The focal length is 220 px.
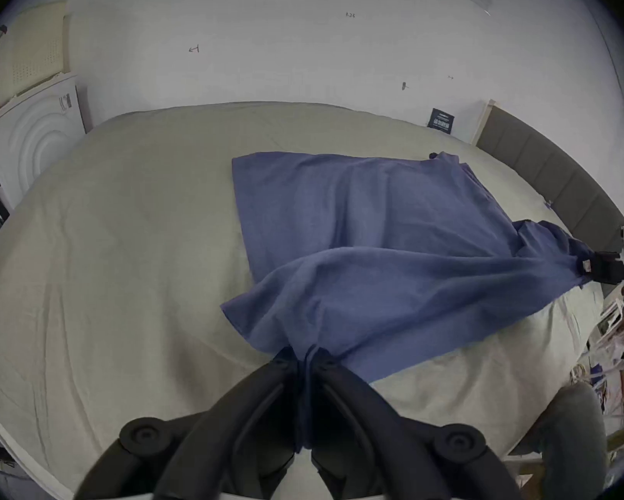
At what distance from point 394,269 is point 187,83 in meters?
1.099

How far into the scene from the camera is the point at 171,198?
10.31 inches

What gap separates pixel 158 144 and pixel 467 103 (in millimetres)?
1491

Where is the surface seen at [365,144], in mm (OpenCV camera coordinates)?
(137, -268, 506)

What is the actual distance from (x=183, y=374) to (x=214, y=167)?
12.20 inches

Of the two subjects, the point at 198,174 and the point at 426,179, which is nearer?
the point at 198,174

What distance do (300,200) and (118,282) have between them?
0.779 ft

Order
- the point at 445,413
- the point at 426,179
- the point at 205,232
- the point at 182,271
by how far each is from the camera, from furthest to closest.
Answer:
1. the point at 426,179
2. the point at 205,232
3. the point at 182,271
4. the point at 445,413

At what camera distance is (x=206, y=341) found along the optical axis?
0.509 ft

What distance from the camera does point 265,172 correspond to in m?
0.312

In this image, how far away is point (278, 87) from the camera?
2.580ft

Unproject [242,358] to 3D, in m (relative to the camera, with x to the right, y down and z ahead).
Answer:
(-0.055, 0.085, 0.152)

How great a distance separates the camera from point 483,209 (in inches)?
13.14

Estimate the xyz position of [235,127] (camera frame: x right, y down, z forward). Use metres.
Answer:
(-0.192, -0.314, 0.480)

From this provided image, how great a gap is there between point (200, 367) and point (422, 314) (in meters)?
0.193

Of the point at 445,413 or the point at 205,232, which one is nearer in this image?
the point at 445,413

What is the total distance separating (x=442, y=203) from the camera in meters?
0.321

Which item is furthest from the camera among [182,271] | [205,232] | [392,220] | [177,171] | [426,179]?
[426,179]

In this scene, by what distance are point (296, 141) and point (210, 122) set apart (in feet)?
0.941

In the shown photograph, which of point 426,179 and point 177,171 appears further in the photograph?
point 426,179

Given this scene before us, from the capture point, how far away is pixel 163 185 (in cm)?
27.9

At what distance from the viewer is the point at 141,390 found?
114mm

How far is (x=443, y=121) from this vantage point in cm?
97.9
